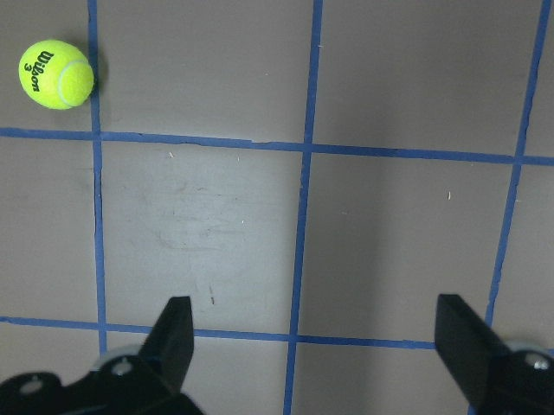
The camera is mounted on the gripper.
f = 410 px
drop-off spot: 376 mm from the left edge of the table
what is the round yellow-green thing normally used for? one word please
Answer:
tennis
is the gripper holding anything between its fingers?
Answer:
no, it's empty
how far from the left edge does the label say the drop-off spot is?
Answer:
376 mm
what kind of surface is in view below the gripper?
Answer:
a grey surface with a blue line grid
the tennis ball seen at (x=56, y=74) less than 60 centimeters from the end effector fingertips
Return a boolean.
Answer:
True
